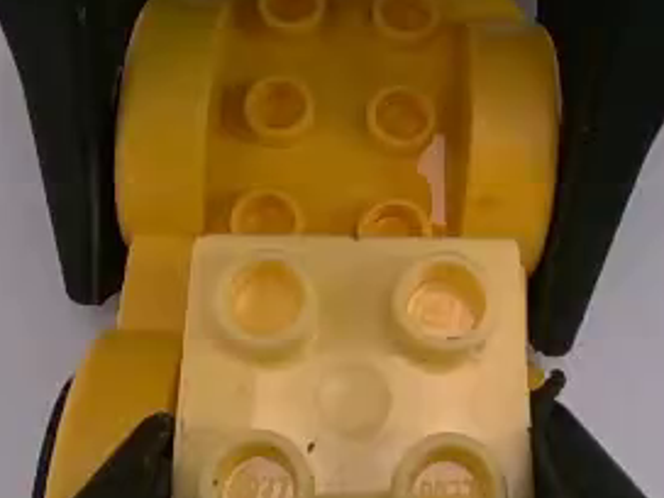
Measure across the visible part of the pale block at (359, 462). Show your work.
True span ≈ 3.1 cm
Opposite edges: (176, 462), (528, 462)
Span in the image = 528 − 176 = 352 px
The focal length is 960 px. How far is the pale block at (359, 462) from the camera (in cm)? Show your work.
Depth = focal length × true span / span in the image = 960 × 3.1 / 352 = 8.5 cm
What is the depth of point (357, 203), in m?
0.119
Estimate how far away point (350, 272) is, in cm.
9.1
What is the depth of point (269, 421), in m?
0.085
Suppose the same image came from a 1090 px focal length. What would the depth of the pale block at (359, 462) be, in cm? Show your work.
Depth = focal length × true span / span in the image = 1090 × 3.1 / 352 = 9.6 cm
